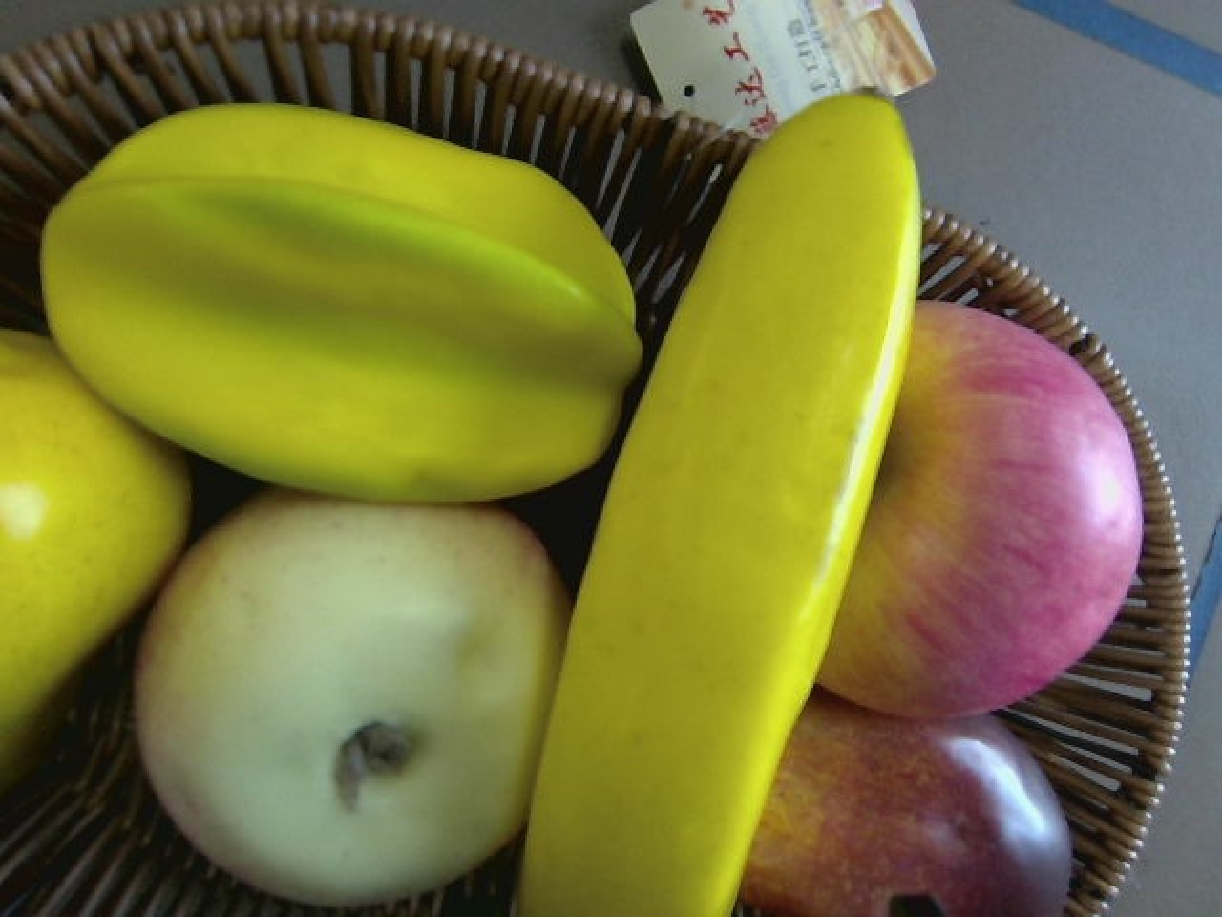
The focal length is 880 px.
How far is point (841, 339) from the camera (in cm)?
12.6
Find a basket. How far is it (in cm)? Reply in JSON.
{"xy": [90, 845], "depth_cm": 19.4}
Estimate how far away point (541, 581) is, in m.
0.156
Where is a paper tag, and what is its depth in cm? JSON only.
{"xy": [739, 65], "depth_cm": 20.6}
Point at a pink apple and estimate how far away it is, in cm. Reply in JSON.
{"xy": [995, 564], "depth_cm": 14.8}
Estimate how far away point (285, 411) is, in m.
0.141
